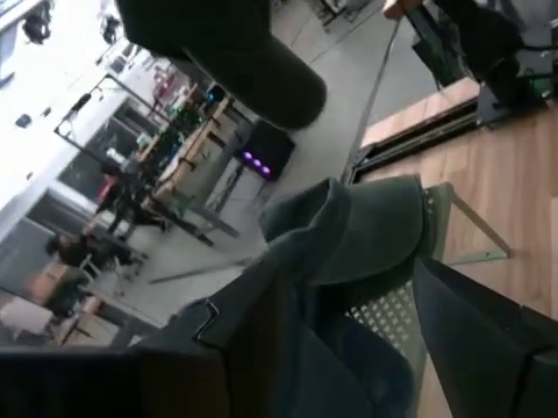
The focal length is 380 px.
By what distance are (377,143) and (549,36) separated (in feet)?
1.289

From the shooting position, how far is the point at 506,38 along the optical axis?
52.6 centimetres

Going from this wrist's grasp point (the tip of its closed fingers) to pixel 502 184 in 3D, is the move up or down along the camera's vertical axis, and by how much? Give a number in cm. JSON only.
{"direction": "up", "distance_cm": 5.8}

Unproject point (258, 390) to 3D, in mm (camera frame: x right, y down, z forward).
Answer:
(-4, 39, 81)

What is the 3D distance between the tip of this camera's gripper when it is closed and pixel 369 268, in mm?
268

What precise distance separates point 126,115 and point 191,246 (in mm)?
1593

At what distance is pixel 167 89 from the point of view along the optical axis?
431.8 centimetres

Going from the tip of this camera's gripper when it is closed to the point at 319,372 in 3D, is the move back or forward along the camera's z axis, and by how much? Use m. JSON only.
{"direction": "forward", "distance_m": 0.201}

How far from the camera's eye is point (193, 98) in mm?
3989

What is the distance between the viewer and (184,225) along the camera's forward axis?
3.832 meters

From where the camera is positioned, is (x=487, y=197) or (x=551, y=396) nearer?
(x=551, y=396)

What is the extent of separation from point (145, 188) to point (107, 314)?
4.289 ft

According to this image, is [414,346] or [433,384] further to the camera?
[433,384]

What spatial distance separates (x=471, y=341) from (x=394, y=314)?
0.310 metres

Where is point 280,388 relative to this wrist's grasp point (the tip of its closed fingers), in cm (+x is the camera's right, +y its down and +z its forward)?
(-1.8, 12.5, 19.6)

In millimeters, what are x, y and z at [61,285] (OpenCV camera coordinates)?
(-1693, 596, 3073)

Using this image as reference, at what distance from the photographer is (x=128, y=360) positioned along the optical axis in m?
0.036

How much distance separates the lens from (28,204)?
3813mm

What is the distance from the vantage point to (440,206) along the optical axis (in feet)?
1.307

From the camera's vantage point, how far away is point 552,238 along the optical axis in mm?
432

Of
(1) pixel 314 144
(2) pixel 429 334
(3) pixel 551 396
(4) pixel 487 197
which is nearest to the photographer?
(3) pixel 551 396

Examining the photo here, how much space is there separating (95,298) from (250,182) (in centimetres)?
193.5

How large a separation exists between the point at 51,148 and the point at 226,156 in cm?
176.5

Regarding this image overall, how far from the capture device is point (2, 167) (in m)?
3.702

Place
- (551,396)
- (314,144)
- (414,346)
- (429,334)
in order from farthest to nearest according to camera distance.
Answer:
(314,144)
(414,346)
(429,334)
(551,396)

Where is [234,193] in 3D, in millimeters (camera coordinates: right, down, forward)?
(-479, -170, 4187)

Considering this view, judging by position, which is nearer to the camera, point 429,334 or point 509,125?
point 429,334
